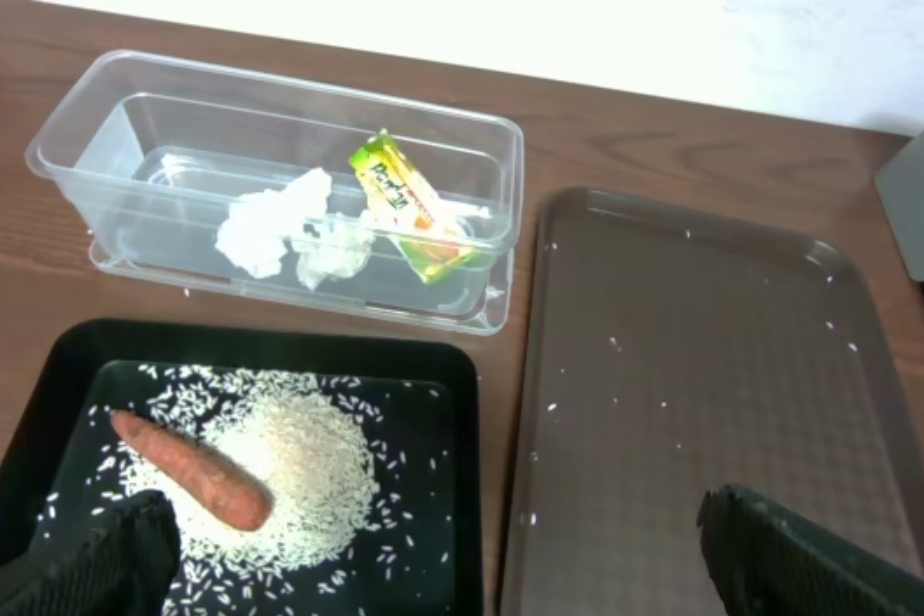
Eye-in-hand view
Measured against the claw, the black tray located at (104, 347) lies left.
Depth-wise, along the approach, the whole carrot lies in front of the fingers by 19 cm.
With respect to the fingers, the whole carrot is located on the left.
The remaining forward travel before the fingers are even with the black tray located at (104, 347) is 26 cm.
